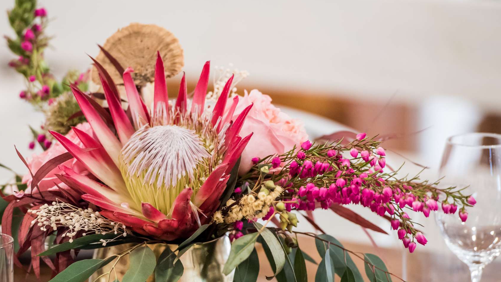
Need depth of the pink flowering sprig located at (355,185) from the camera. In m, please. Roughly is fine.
0.96
